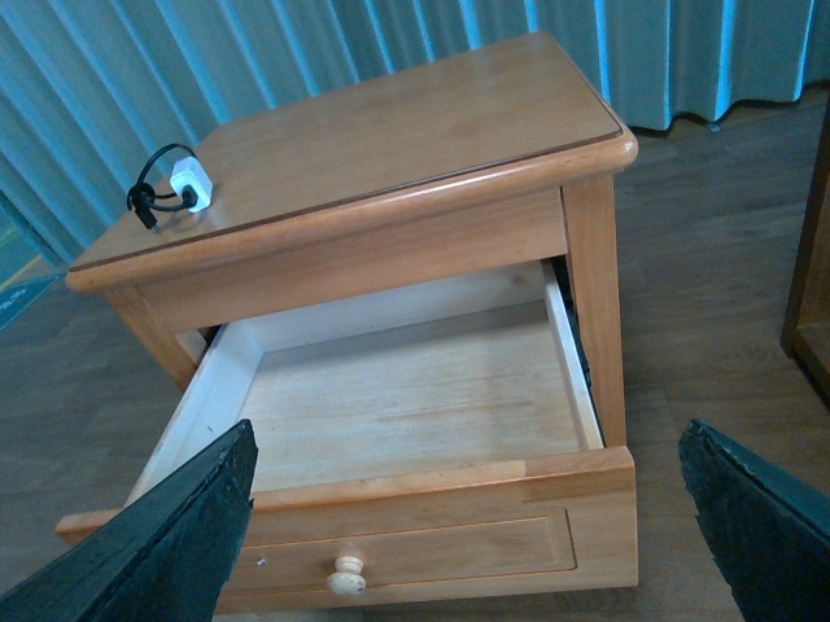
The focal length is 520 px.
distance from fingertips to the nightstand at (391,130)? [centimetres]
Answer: About 44.3 centimetres.
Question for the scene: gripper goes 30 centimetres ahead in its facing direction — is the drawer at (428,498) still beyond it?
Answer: no
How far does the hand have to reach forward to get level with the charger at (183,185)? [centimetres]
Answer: The charger at (183,185): 37.2 centimetres.
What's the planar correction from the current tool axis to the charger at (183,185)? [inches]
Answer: To line the gripper up with the charger at (183,185) in its own frame, it should move 8.4 inches to the left and 2.2 inches down.
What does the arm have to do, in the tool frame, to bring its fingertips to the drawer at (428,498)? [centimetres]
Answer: Measured from the fingertips in the gripper's own frame, the drawer at (428,498) lies 0.1 centimetres to the left, 16.3 centimetres down and 12.3 centimetres forward.
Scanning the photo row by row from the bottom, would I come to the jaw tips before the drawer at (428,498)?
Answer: No.
